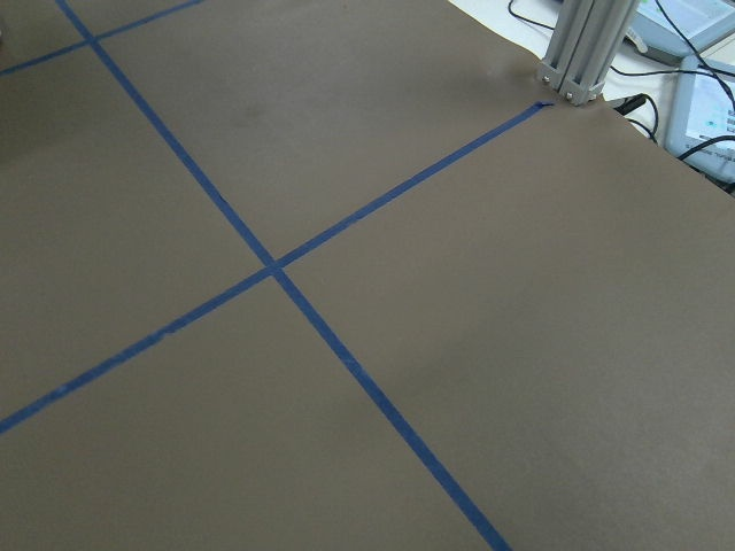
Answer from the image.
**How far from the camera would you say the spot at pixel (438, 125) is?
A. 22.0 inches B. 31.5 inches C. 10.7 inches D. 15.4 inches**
A

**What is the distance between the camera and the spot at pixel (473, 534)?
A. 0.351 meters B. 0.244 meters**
A

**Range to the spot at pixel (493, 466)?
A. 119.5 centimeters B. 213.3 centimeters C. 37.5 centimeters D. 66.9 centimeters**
C

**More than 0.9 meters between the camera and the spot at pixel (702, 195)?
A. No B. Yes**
A

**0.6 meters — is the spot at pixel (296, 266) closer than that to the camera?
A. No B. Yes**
B

